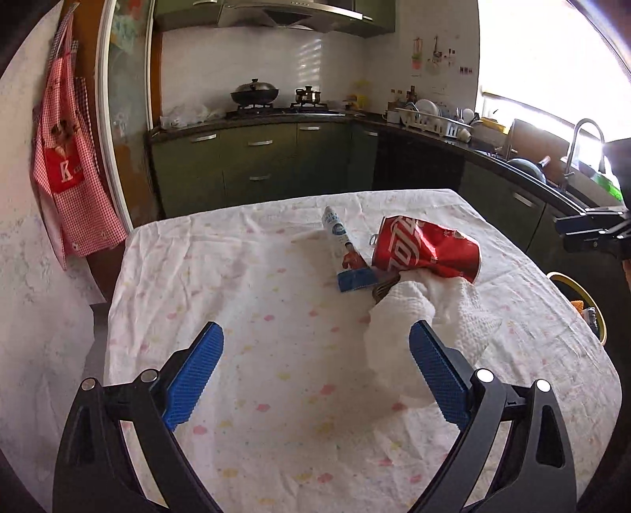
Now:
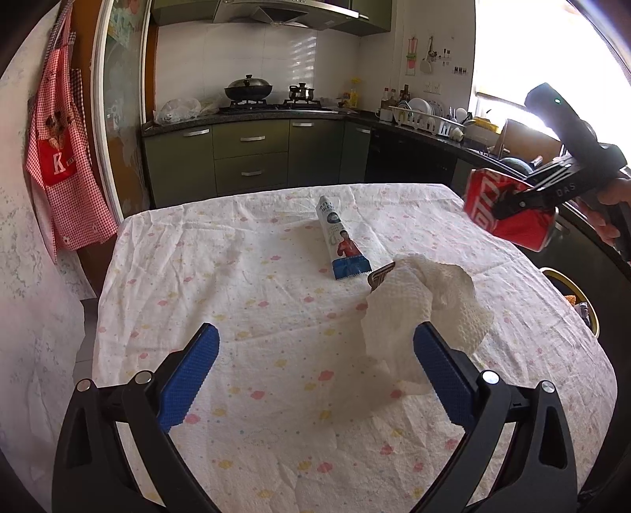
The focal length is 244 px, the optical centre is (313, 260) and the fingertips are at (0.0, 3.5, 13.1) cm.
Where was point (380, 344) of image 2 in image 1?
[383, 358]
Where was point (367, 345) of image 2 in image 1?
[369, 359]
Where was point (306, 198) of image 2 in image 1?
[312, 208]
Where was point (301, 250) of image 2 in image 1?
[306, 263]
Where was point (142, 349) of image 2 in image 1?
[152, 361]
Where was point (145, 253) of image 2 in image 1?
[153, 266]
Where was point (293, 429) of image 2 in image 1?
[296, 441]
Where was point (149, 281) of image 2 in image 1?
[158, 294]
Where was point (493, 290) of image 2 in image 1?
[499, 300]
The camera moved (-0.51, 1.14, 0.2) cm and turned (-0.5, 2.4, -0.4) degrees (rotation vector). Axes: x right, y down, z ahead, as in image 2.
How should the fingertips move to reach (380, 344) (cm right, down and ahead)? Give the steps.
Match in image 1: (383, 358)
Lens distortion: too large to triangulate
Estimated depth ≈ 15.0 cm
Right of the camera ≈ 4.5 cm
Down from the camera ≈ 5.6 cm
From the fingertips = (right, down, depth) - fingertips = (4.5, 5.6, 15.0) - (0.0, 3.5, 13.1) = (4.5, 2.1, 1.9) cm
If I closed now, would that point be between the fingertips? no
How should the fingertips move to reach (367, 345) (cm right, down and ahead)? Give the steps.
Match in image 1: (369, 359)
Lens distortion: too large to triangulate
Estimated depth ≈ 16.4 cm
Right of the camera ≈ 3.9 cm
Down from the camera ≈ 6.1 cm
From the fingertips = (right, down, depth) - fingertips = (3.9, 6.1, 16.4) - (0.0, 3.5, 13.1) = (3.9, 2.6, 3.3) cm
If I closed now, would that point be between the fingertips? no
